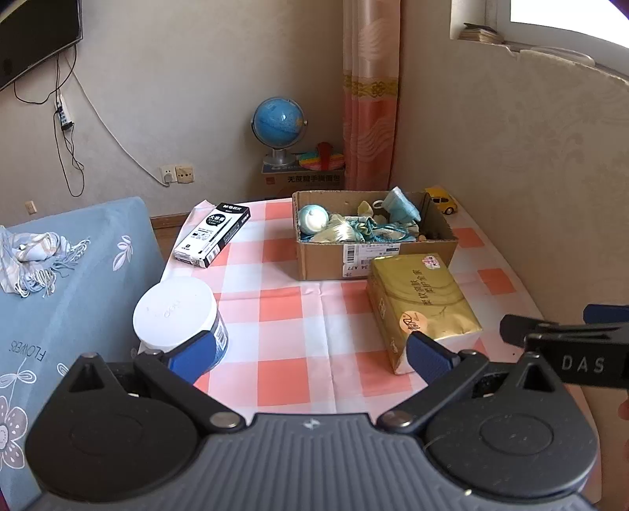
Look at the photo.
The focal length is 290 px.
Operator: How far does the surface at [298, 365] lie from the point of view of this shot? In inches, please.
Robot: roughly 12.3 in
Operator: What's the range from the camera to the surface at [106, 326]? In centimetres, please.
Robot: roughly 61.8 cm
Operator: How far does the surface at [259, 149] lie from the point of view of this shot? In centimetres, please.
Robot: roughly 126.2 cm
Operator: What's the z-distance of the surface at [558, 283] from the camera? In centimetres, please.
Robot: roughly 31.2 cm
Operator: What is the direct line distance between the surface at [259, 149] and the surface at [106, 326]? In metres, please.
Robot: roughly 0.990 m
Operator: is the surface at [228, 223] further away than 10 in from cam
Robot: yes
